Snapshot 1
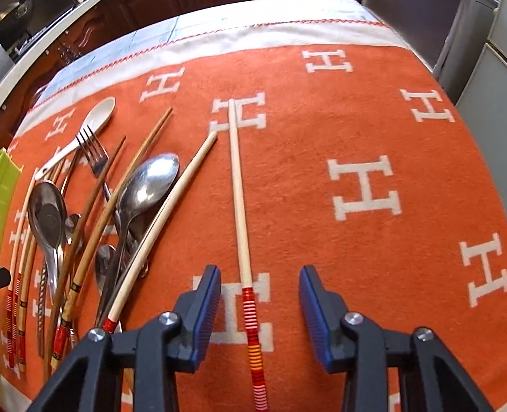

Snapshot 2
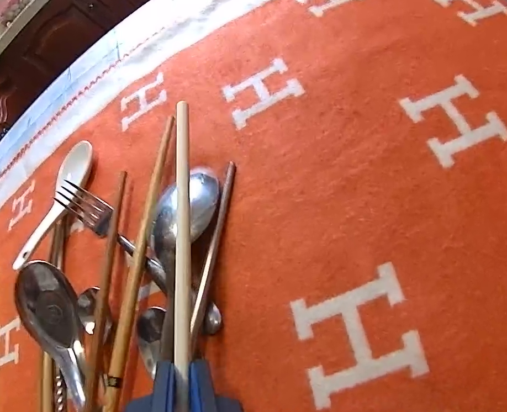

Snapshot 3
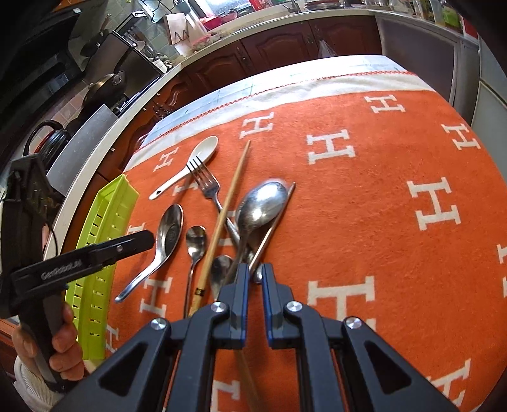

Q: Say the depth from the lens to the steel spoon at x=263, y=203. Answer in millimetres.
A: 159 mm
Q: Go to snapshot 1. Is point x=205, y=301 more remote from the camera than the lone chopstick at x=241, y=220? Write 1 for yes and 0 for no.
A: 0
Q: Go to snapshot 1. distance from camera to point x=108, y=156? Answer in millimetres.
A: 196 mm
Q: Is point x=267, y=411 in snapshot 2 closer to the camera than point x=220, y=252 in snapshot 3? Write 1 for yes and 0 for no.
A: 1
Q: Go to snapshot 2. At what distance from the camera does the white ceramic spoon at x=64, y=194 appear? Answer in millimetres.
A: 231 mm
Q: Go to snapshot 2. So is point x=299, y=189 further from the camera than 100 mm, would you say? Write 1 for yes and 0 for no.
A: 1
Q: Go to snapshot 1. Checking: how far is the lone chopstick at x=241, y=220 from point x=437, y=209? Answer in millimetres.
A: 133 mm
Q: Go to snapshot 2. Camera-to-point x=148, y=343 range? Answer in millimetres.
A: 143 mm
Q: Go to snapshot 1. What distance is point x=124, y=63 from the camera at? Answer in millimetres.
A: 281 mm
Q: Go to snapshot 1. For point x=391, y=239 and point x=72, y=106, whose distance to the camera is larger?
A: Point x=72, y=106
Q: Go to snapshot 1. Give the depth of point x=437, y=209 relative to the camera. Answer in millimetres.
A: 133 mm
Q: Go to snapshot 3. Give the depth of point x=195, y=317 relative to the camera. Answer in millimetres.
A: 71 mm
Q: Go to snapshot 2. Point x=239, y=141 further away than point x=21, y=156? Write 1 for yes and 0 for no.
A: 0
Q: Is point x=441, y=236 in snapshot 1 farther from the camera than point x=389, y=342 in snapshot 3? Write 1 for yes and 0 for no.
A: 1
